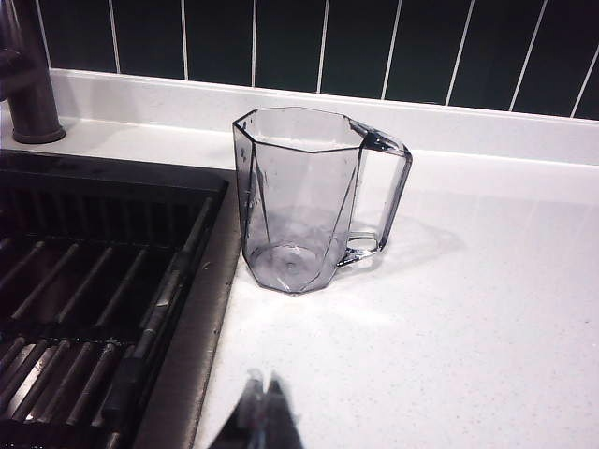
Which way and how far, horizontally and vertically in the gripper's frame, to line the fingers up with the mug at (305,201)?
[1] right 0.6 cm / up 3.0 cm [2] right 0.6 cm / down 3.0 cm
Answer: 2
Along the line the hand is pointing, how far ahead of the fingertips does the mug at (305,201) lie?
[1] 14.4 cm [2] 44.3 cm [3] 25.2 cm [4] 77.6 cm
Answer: 1
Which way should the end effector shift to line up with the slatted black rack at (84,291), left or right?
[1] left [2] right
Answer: 1
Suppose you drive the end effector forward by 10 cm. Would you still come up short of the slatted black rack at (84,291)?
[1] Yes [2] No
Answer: 1
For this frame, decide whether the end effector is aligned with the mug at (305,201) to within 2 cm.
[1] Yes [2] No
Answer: 2
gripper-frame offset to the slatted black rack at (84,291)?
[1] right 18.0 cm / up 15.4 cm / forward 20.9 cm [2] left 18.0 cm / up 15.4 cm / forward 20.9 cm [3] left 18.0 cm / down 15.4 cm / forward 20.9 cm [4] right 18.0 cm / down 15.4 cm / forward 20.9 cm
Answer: 3
